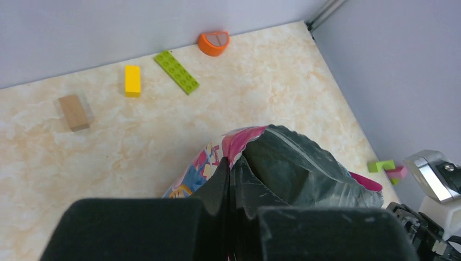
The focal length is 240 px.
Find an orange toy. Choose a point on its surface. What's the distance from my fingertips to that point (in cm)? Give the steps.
Where the fingertips would meet: pixel (234, 161), depth ≈ 14.9 cm
Orange toy: pixel (213, 41), depth ≈ 49.0 cm
Forward = object depth - fingertip depth = 49.0 - 14.9 = 34.1 cm
Right of the fingertips ≈ -4.3 cm
Down from the fingertips ≈ -20.6 cm
Distance = sqrt(forward^2 + right^2 + down^2) = sqrt(34.1^2 + (-4.3)^2 + (-20.6)^2) = 40.1 cm
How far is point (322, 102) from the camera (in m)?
0.62
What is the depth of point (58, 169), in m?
0.35
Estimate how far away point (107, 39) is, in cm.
36.2
